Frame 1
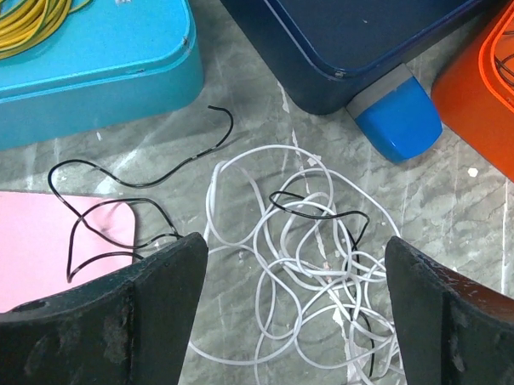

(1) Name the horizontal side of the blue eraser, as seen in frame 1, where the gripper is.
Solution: left
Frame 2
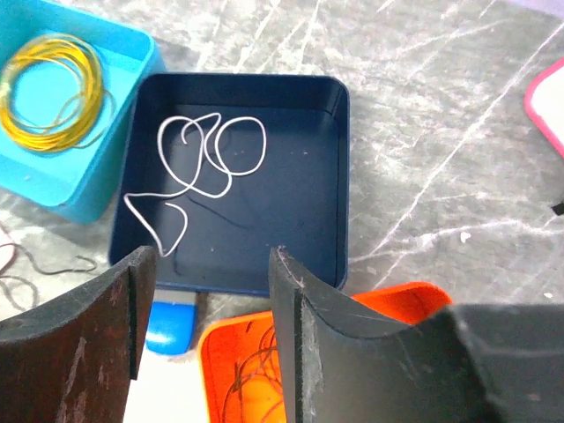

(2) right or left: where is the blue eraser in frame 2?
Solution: left
